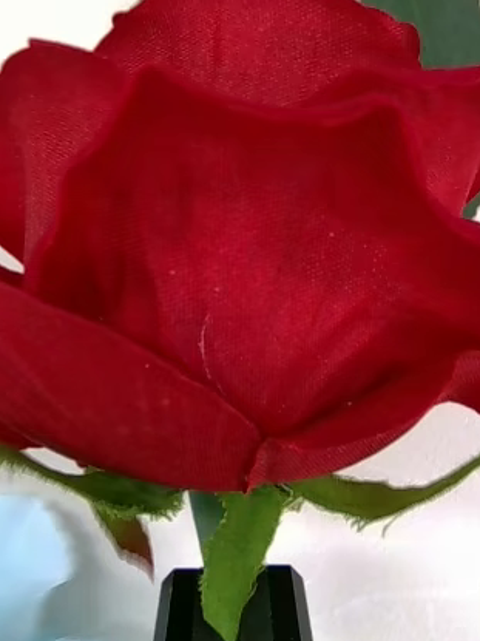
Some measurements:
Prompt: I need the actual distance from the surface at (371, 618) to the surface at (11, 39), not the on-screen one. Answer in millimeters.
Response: I get 158 mm.

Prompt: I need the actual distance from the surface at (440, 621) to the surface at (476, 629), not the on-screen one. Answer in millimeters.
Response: I get 8 mm.

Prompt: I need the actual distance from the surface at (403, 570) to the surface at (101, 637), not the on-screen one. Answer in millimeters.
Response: I get 75 mm.

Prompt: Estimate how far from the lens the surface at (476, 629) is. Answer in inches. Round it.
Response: Approximately 6 in.

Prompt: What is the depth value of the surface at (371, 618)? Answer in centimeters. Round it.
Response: The camera is 15 cm from the surface at (371, 618).

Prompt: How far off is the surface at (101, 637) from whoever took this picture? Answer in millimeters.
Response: Around 151 mm.

